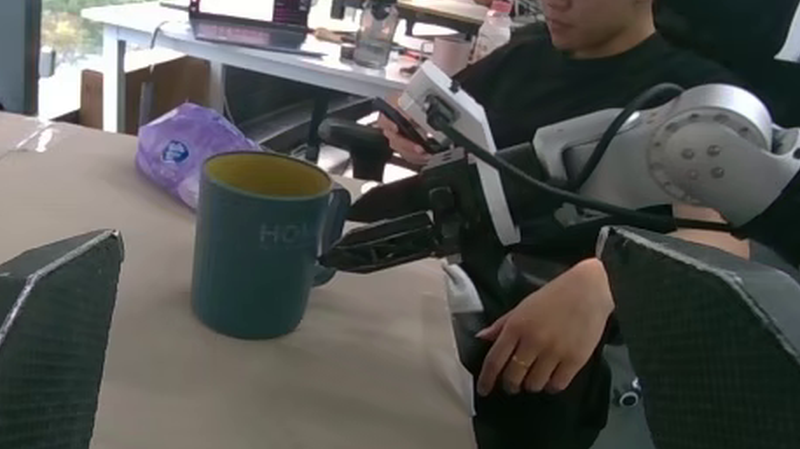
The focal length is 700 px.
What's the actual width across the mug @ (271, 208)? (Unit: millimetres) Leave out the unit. 70
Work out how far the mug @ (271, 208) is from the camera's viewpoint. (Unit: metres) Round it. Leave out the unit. 0.36
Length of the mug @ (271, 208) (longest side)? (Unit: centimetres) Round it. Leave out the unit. 11
